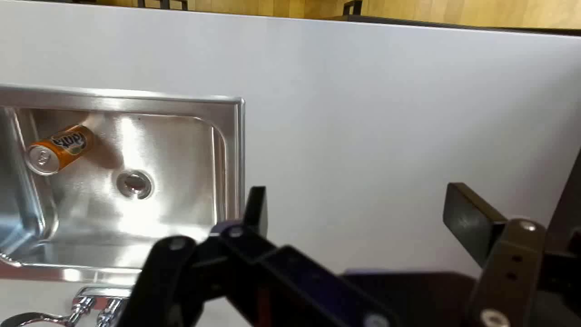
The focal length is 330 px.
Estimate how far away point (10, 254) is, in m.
0.623
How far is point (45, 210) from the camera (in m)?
0.665
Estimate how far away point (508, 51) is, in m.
0.461
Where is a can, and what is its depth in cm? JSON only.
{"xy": [57, 150], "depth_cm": 53.9}
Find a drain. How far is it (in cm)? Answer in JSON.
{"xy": [134, 182], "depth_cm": 67.7}
